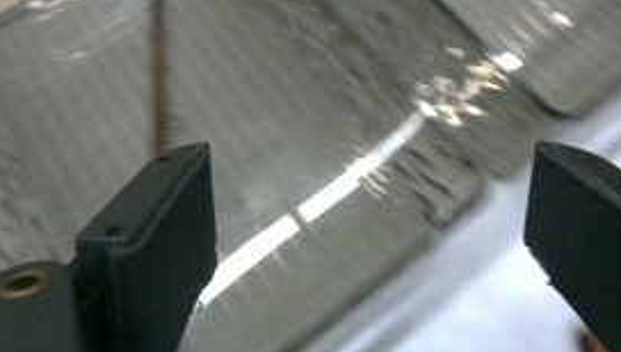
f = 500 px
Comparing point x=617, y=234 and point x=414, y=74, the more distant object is point x=414, y=74.
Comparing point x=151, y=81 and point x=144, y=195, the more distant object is point x=151, y=81.
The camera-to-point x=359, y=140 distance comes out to 24.9 centimetres.
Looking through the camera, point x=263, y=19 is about 27.4 centimetres away.
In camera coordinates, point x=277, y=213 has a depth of 24.0 centimetres.
